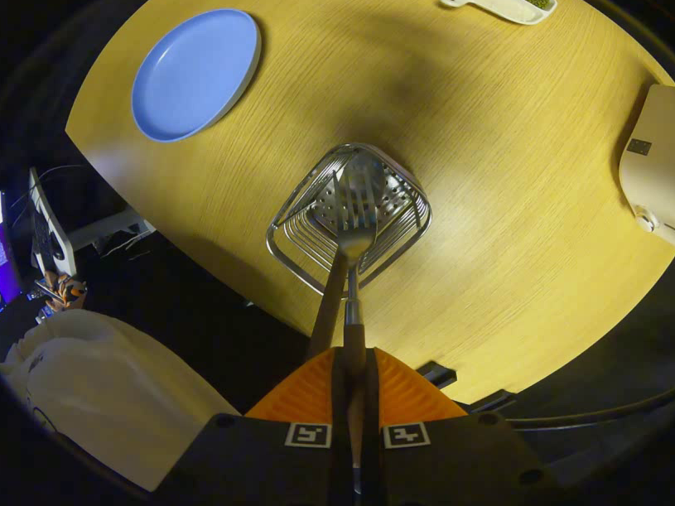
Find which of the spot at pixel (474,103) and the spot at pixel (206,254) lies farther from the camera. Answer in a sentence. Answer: Given the spot at pixel (474,103) and the spot at pixel (206,254), the farther one from the lens is the spot at pixel (206,254).
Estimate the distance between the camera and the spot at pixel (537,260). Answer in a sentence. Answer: The estimated depth of the spot at pixel (537,260) from the camera is 232 mm.
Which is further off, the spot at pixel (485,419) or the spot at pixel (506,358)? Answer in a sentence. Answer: In terms of distance to the camera, between the spot at pixel (485,419) and the spot at pixel (506,358) the larger belongs to the spot at pixel (506,358).
